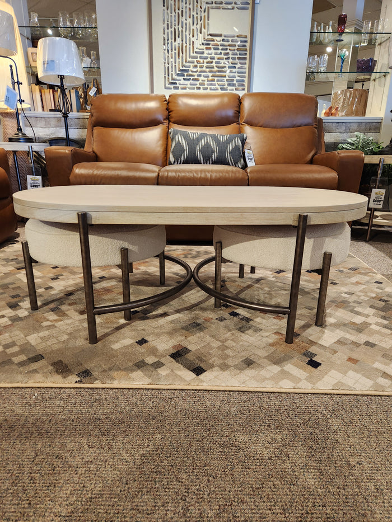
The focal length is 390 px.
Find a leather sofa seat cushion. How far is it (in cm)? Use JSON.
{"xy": [114, 173], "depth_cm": 240.8}
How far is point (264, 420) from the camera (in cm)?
113.7
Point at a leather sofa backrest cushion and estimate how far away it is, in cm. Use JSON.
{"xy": [280, 127], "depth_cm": 290.7}
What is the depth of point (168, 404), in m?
1.175
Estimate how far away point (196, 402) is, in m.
1.183
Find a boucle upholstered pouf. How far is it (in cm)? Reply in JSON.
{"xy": [100, 243], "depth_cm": 136.2}
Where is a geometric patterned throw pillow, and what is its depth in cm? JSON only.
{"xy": [206, 148], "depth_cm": 265.6}
